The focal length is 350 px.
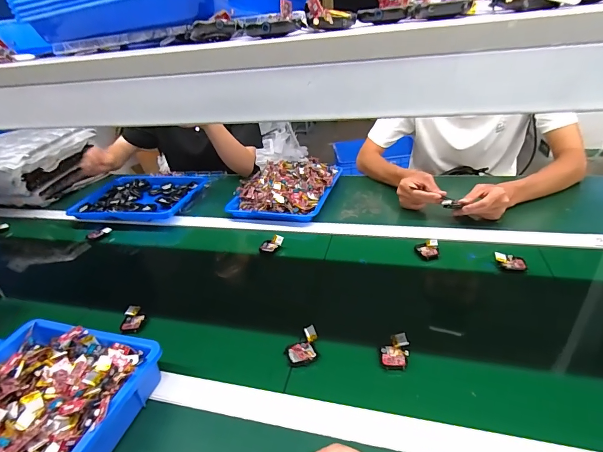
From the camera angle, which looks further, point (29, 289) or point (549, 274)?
point (29, 289)

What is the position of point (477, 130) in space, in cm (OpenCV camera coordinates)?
(46.7, -25.4, 93.1)

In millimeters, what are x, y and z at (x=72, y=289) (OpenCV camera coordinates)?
(-824, 227, 1261)

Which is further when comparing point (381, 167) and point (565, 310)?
point (565, 310)

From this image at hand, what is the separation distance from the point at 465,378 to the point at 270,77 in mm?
438

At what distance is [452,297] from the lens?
1078mm

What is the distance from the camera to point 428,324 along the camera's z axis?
105.8 cm

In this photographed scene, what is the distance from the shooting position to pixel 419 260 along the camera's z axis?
677 millimetres

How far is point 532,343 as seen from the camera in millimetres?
1083

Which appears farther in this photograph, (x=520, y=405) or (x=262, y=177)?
(x=262, y=177)

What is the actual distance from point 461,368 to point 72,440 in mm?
471

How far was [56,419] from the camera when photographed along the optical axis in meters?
0.397

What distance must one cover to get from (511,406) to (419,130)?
76.3cm

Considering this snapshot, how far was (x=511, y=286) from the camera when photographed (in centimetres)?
110.9

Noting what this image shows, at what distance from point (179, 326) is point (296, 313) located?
2.660ft

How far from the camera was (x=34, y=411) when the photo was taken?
41.5 centimetres

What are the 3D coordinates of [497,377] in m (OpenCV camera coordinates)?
(0.252, 0.195, 0.450)

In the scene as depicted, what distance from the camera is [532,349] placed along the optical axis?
3.550 feet

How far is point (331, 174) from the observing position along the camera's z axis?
971mm

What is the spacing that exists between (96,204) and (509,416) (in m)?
1.022

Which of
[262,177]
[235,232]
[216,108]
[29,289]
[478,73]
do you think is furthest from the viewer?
[29,289]

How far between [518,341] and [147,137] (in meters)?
1.389

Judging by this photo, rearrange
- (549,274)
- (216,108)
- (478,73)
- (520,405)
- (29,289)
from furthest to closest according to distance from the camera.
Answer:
1. (29,289)
2. (549,274)
3. (520,405)
4. (216,108)
5. (478,73)
